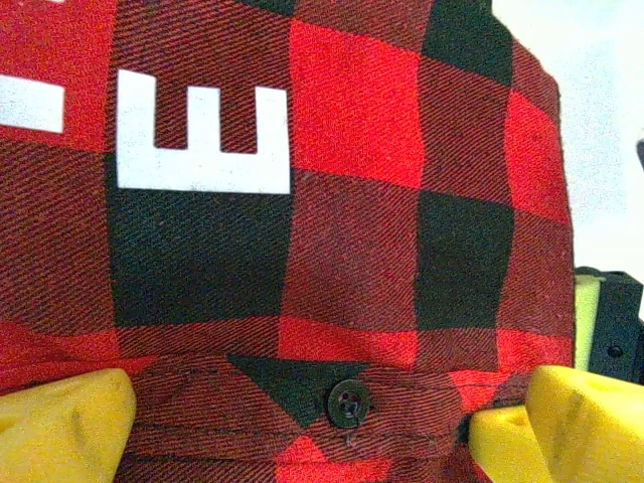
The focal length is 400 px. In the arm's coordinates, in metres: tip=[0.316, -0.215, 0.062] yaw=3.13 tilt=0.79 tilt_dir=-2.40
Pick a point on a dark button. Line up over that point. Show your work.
Dark button: pixel (347, 403)
Where the gripper would land: (305, 378)
Error right in the picture ≈ 0.011 m
Error up in the picture ≈ -0.008 m
Picture right, in the arm's axes = (cos(yaw), sin(yaw)) = (cos(3.13), sin(3.13)) = (-1.000, 0.012)
Picture up, in the arm's axes = (-sin(yaw), cos(yaw)) = (-0.012, -1.000)
Move = error right × picture right + error up × picture up = 0.011 × (-1.000, 0.012) + (-0.008) × (-0.012, -1.000) = (-0.011, 0.008) m
Goal = tip + move = (0.316, -0.215) + (-0.011, 0.008) = (0.305, -0.207) m
Length of the move = √((-0.011)² + 0.008²) = 0.014 m
Already lined up (within 0.02 m)? 0.014 < 0.02, so yes
